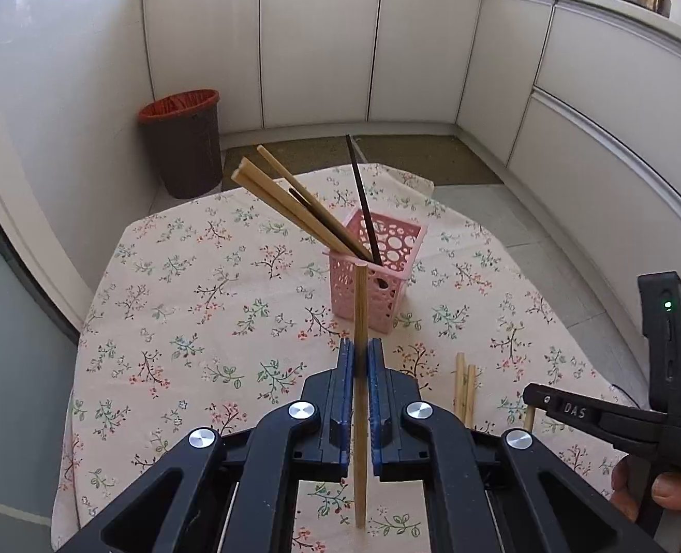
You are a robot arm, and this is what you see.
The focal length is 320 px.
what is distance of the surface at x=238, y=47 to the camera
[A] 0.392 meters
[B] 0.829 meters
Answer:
[B]
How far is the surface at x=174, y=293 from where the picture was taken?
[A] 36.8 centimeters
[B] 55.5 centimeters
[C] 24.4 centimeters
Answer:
[A]
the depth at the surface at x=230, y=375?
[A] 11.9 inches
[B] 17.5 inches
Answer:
[A]
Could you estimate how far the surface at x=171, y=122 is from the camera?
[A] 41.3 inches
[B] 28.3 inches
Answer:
[B]
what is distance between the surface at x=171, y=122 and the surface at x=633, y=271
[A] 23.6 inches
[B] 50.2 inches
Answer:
[B]
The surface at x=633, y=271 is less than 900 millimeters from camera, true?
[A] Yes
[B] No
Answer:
[A]
